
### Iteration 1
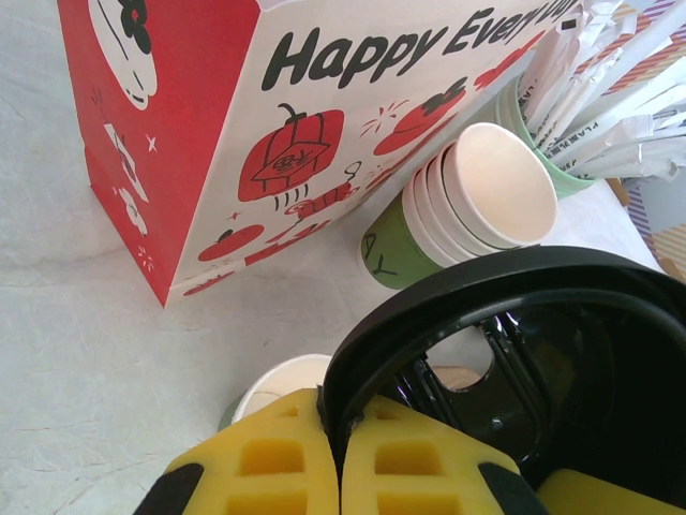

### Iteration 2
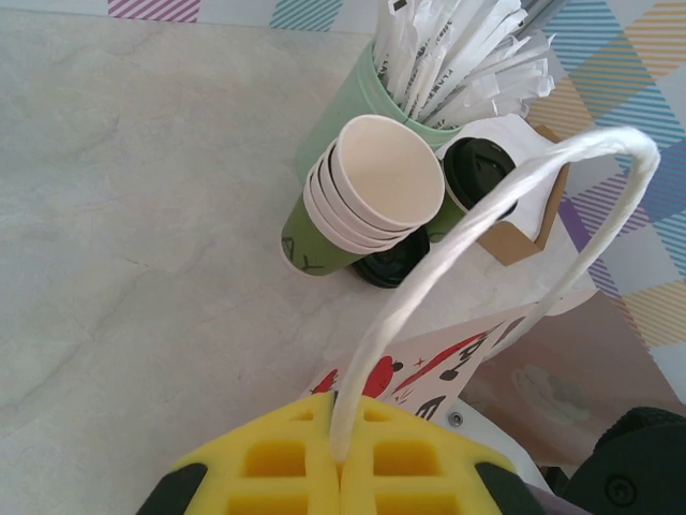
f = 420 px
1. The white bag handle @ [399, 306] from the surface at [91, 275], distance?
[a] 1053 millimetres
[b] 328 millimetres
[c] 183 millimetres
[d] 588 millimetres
[b] 328 millimetres
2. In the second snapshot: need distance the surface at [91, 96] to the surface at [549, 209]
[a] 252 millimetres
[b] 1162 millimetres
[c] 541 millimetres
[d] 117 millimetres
[c] 541 millimetres
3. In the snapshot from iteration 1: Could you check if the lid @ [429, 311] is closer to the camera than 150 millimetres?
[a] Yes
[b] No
[a] Yes
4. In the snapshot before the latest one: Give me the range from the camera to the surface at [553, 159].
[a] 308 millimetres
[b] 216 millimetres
[a] 308 millimetres
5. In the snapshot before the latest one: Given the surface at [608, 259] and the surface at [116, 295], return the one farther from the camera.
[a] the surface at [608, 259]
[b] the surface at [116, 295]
[b] the surface at [116, 295]
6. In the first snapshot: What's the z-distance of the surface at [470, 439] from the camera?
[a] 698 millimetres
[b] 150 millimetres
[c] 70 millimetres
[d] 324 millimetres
[c] 70 millimetres
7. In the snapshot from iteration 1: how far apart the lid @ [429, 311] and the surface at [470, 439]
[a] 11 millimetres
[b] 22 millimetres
[b] 22 millimetres
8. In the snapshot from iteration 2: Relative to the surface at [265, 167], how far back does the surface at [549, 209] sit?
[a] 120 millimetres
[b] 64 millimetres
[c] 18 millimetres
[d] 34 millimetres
[a] 120 millimetres
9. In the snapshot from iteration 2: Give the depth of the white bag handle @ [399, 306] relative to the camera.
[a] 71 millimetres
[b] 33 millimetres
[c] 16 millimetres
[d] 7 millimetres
[a] 71 millimetres
